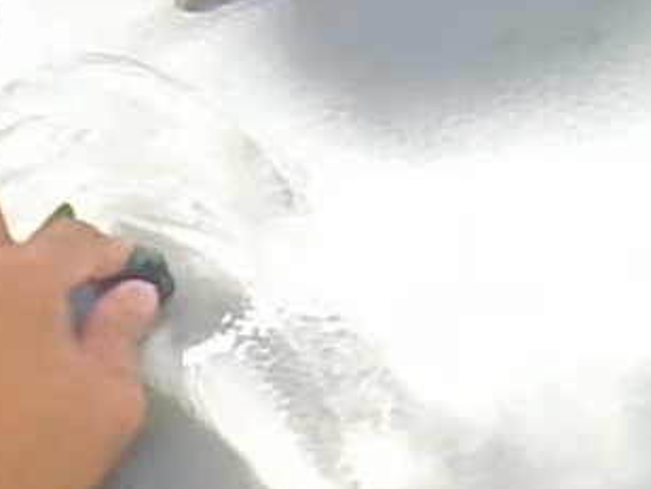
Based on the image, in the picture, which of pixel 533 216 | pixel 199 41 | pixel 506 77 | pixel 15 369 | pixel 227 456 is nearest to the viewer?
pixel 15 369

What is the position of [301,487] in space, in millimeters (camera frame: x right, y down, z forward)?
(-8, 76, 440)

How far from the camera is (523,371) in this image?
1.490 feet

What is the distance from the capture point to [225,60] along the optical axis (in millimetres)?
620

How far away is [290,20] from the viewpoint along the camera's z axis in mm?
630

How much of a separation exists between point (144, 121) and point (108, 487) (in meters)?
0.205

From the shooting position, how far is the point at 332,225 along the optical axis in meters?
0.525

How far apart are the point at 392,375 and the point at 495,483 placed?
57 millimetres

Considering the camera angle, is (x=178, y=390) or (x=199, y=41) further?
(x=199, y=41)

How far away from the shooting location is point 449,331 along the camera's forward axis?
474 millimetres

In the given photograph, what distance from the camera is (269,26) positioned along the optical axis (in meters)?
0.631

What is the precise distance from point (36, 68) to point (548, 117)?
25.5 centimetres

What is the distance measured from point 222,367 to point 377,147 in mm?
118

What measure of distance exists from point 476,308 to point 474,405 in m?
0.043

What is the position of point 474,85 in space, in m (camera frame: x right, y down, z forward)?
(0.057, -0.062, 0.568)

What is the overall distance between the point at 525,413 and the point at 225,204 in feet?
0.529

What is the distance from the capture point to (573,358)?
45.5 cm

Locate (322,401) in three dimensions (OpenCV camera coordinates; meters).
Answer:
(-0.001, 0.051, 0.465)

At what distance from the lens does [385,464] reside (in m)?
0.440

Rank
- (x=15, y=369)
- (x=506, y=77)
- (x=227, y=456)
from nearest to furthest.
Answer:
(x=15, y=369) → (x=227, y=456) → (x=506, y=77)

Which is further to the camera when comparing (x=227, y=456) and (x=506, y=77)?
(x=506, y=77)

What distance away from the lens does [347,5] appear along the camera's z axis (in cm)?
62.5

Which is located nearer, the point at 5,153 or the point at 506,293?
the point at 506,293
